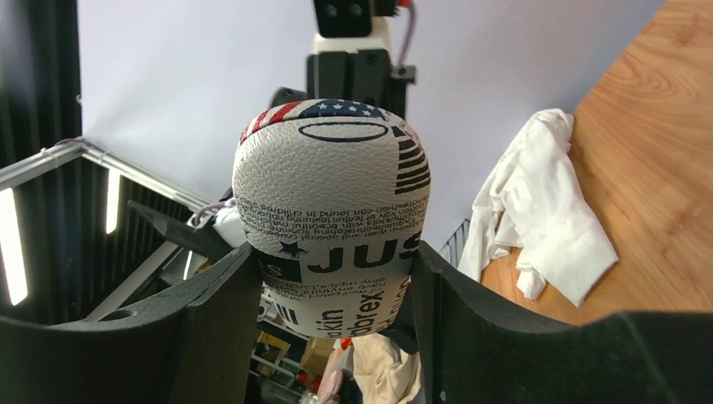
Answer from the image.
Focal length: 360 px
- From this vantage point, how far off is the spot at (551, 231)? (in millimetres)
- 450 mm
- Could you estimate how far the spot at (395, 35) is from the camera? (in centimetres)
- 64.3 cm
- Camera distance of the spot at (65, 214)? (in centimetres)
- 285.2 cm
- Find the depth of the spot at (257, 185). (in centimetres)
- 10.7 cm
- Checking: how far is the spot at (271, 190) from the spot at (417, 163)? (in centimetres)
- 4.4 cm
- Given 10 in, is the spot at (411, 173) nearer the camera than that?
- yes
